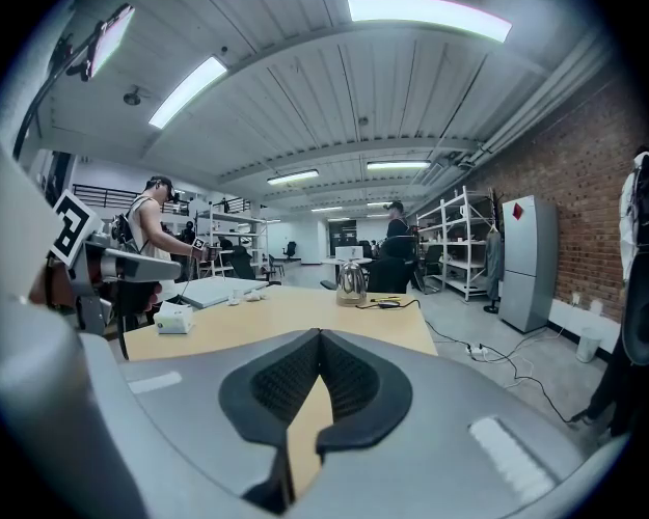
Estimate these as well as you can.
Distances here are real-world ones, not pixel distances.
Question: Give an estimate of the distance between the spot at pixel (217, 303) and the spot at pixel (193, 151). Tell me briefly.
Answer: 3.0 m or so.

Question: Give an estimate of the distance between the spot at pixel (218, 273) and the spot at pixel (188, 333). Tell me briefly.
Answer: 3.2 m or so.

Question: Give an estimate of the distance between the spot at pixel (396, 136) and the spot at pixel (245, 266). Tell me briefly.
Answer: 3.3 m or so.

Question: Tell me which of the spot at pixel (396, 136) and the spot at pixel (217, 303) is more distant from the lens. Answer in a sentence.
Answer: The spot at pixel (396, 136), it's more distant.

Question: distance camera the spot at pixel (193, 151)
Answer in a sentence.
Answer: I'd estimate 1.9 m.

